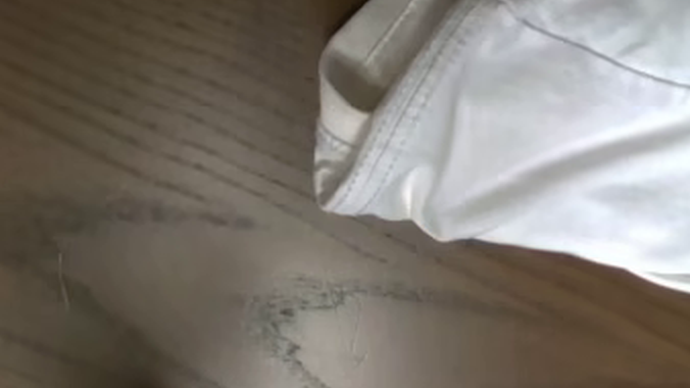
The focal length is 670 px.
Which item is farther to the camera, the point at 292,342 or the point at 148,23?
the point at 292,342

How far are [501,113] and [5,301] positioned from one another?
0.188m

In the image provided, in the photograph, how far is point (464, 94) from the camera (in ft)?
0.664

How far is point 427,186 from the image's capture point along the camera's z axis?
21.3 centimetres

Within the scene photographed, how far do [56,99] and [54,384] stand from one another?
11.1cm

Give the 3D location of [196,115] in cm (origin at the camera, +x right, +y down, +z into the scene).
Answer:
(-4.8, -2.6, 21.9)

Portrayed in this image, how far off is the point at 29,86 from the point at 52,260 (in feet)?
0.202

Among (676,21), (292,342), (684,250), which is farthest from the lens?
(292,342)

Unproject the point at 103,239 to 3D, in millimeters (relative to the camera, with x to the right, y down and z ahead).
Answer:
(-84, 16, 235)

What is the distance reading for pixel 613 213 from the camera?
0.212m

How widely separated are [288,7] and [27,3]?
8.1 centimetres

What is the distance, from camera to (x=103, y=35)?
0.212 metres

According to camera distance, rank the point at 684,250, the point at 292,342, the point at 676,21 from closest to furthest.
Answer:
the point at 676,21 < the point at 684,250 < the point at 292,342

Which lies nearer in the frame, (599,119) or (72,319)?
(599,119)

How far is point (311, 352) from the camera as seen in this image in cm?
24.6

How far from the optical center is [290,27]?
0.684 feet

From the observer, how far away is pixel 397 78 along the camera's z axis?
0.685 ft

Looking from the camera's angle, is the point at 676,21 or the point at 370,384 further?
the point at 370,384

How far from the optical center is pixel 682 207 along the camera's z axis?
0.210 metres

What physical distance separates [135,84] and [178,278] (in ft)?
0.228

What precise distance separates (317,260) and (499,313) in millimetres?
69

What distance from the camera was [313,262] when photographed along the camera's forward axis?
0.769ft

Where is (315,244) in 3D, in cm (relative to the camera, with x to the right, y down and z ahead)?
(-1.0, 1.8, 23.2)
